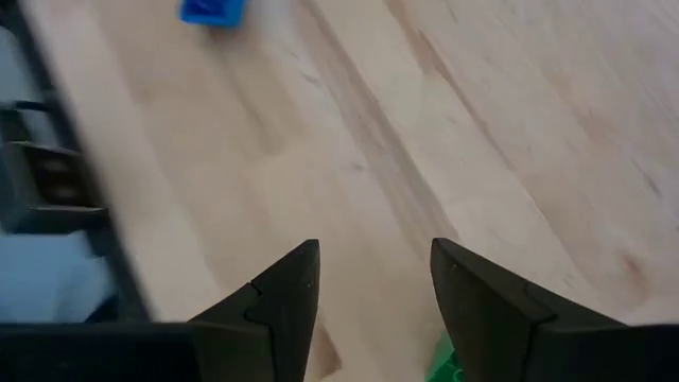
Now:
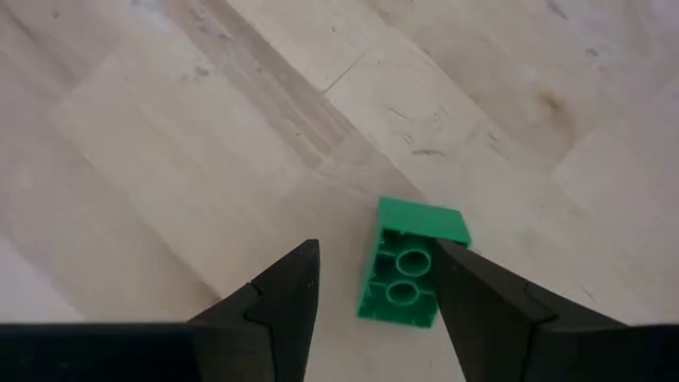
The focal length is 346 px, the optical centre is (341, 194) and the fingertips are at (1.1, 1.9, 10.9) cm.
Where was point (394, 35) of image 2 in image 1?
[509, 176]
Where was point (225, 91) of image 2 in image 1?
[371, 185]
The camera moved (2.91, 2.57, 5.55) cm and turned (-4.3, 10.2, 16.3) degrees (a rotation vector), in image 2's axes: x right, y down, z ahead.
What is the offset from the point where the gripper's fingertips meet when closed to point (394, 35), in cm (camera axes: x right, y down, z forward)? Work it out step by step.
Same point in image 1: (509, 176)
Lens distortion: small
Without the rotation = (509, 176) rotated by (4.3, -10.2, -16.3) degrees = (426, 116)
Shift in y = 116 − 35 = 81 px
Pixels from centre = 116 − 194 = -78 px
Depth = (focal length × move down − pixels from centre × move ahead) ÷ shift = (346 × 2.57 − (-78) × 5.55) ÷ 81 = (889.22 − (-432.9)) ÷ 81 = 1322.12 ÷ 81 = 16.3 cm
Right of the camera = (x − centre x) × depth ÷ focal length = (394 − 341) × 16.3 ÷ 346 = 2.5 cm
Down from the camera = (y − centre y) × depth ÷ focal length = (35 − 194) × 16.3 ÷ 346 = -7.5 cm
From the fingertips = (right, down, depth) − fingertips = (2.5, -7.5, 16.3) − (1.1, 1.9, 10.9) = (1.4, -9.4, 5.4) cm
Would closing now pinch that exact spot? no
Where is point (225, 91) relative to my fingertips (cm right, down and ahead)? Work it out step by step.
Same point in image 1: (371, 185)
Lens distortion: small
Without the rotation = (371, 185) rotated by (4.3, -10.2, -16.3) degrees = (303, 160)
Shift in x = 303 − 225 = 78 px
Pixels from centre = 303 − 341 = -38 px
Depth = (focal length × move right − pixels from centre × move ahead) ÷ shift = (346 × 2.91 − (-38) × 5.55) ÷ 78 = (1006.86 − (-210.9)) ÷ 78 = 1217.76 ÷ 78 = 15.6 cm
Right of the camera = (x − centre x) × depth ÷ focal length = (225 − 341) × 15.6 ÷ 346 = -5.2 cm
Down from the camera = (y − centre y) × depth ÷ focal length = (91 − 194) × 15.6 ÷ 346 = -4.6 cm
From the fingertips = (right, down, depth) − fingertips = (-5.2, -4.6, 15.6) − (1.1, 1.9, 10.9) = (-6.3, -6.5, 4.7) cm
Would closing now pinch that exact spot? no
